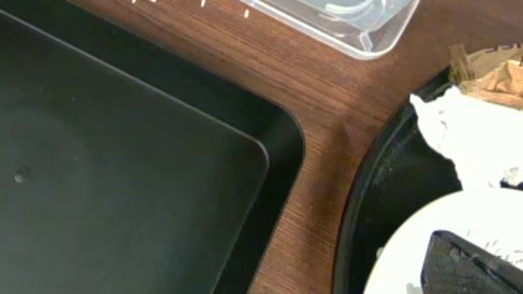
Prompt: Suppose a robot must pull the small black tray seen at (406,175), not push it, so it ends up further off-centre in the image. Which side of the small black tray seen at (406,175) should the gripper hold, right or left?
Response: Right

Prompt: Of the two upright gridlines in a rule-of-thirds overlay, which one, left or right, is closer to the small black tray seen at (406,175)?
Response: Right

